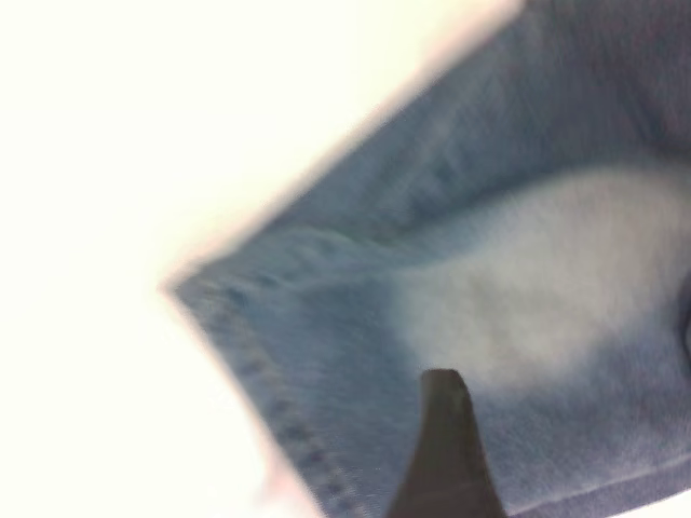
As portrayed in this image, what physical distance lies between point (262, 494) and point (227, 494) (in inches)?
0.71

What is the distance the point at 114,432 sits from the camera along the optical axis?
32.1 cm

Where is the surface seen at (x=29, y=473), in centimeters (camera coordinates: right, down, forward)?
(-15.8, 10.2, 32.7)

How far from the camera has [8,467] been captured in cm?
32.9

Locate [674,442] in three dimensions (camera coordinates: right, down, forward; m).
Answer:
(0.128, 0.071, 0.267)

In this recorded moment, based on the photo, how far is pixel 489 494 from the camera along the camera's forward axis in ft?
0.283

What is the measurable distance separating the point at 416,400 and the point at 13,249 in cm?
20.9

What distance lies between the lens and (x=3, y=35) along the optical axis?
0.334 m

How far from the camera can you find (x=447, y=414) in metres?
0.106

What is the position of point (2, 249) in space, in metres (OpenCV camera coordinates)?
(-0.173, -0.008, 0.330)

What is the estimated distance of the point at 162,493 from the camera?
1.048 feet

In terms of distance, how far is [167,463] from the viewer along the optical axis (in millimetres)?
319

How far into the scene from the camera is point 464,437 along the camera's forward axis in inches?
3.95

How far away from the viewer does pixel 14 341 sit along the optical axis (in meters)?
0.327
